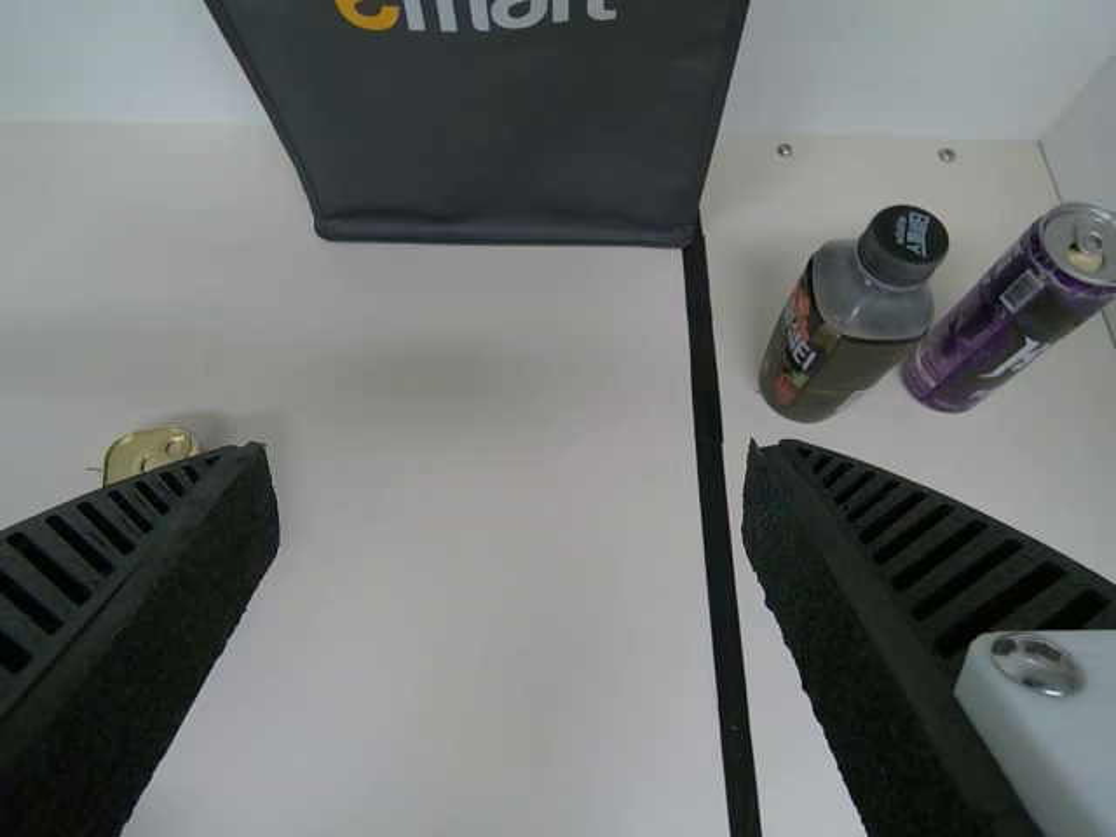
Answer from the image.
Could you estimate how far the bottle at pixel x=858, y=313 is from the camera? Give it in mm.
371 millimetres
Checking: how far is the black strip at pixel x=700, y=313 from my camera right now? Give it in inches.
20.5 inches
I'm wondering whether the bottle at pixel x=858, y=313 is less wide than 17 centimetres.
Yes
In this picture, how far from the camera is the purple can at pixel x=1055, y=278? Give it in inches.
14.2 inches
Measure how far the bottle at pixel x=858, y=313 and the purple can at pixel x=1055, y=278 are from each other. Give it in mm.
103 millimetres
